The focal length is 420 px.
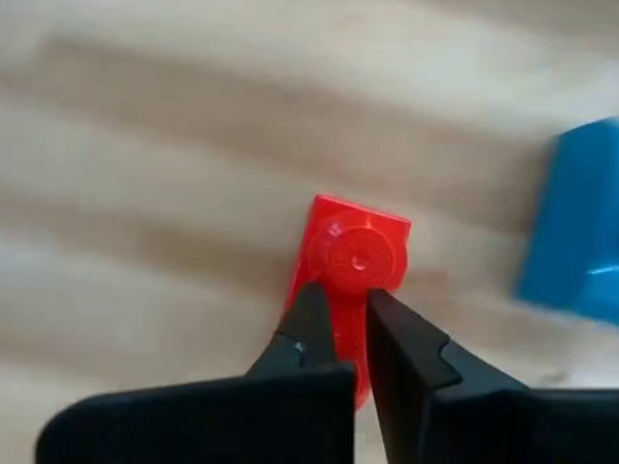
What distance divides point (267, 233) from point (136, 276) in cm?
4.5

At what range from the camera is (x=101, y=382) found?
14.1 cm

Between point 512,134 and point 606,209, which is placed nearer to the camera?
point 606,209

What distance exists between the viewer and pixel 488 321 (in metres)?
0.145

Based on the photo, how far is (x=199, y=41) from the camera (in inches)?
5.47

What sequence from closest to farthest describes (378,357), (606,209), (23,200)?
(378,357)
(606,209)
(23,200)

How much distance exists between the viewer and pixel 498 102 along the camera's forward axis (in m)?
0.143

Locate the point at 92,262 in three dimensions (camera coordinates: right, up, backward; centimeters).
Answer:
(-7.0, -1.0, -14.0)

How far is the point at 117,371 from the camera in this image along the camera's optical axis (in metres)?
0.141

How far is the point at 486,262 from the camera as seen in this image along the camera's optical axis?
0.144 meters

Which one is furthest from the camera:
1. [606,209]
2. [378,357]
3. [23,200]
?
[23,200]

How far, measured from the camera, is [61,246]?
0.457ft

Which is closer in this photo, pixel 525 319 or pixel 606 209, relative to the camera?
pixel 606 209

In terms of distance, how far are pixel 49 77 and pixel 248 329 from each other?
10.3cm

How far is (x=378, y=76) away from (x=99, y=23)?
0.092m

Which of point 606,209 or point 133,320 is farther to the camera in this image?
point 133,320

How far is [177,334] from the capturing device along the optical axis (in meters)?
0.141

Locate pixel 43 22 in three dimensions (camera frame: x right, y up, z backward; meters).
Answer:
(-0.084, 0.067, -0.137)

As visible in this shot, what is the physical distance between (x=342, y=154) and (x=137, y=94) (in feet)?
0.228

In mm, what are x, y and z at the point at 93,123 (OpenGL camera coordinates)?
(-69, 35, -139)

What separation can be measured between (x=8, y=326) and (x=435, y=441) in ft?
0.461

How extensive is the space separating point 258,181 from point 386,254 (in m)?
0.052

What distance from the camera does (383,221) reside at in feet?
0.379
